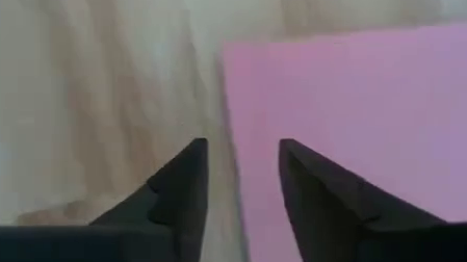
Question: Is the pink sheet seen at (415, 102) within 2 inches of the gripper's line of approach?
Answer: no

